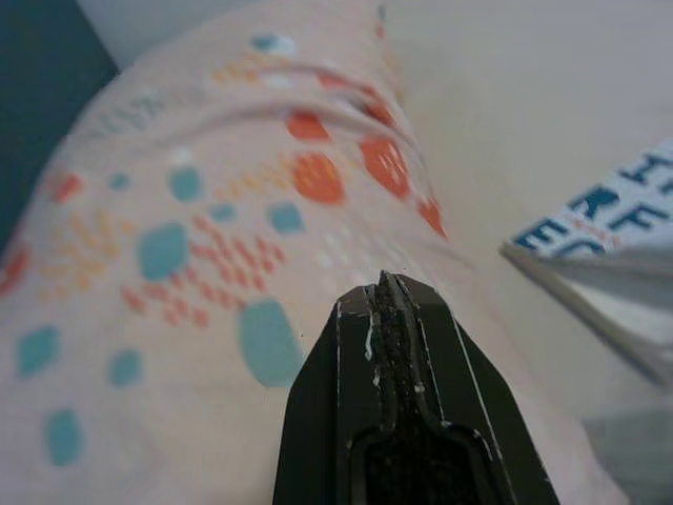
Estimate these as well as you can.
Operator: I want to know how far the spot at 614,193 is from the camera.
1) 35.3 centimetres 2) 7.9 centimetres 3) 16.7 centimetres
Robot: 1
Operator: Depth of the spot at 229,96 from the viewer?
1) 39.9 centimetres 2) 55.8 centimetres 3) 28.5 centimetres
Robot: 3
Operator: The spot at 299,336 or the spot at 340,22: which one is nearer the camera?
1) the spot at 299,336 2) the spot at 340,22
Robot: 1
Operator: Based on this photo, what's the distance between the spot at 363,392 and the spot at 340,22?
1) 265.6 centimetres 2) 77.8 centimetres 3) 42.1 centimetres 4) 143.7 centimetres
Robot: 3
Operator: Of the spot at 22,486 and the spot at 363,392, which sits deeper in the scene?
1) the spot at 363,392 2) the spot at 22,486
Robot: 2
Operator: what depth is the spot at 586,239 at
1) 32.6 centimetres 2) 19.3 centimetres 3) 11.4 centimetres
Robot: 1
Operator: What is the direct line distance between the spot at 586,239 and the spot at 22,486?
1) 76.1 centimetres 2) 35.8 centimetres
Robot: 2
